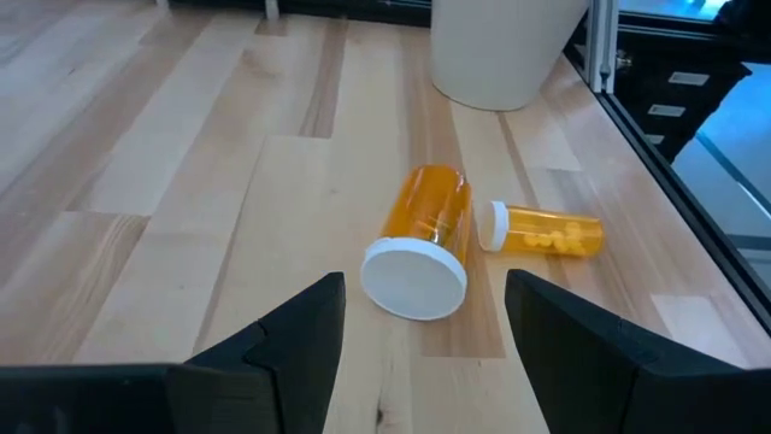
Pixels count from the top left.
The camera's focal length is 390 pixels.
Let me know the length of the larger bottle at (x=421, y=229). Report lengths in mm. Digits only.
77

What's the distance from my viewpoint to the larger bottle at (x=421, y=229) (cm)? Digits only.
16.8

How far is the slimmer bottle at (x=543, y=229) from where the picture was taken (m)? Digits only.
0.207

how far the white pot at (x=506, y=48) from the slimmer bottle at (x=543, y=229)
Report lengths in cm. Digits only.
14.6

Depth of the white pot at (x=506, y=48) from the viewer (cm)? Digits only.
27.7

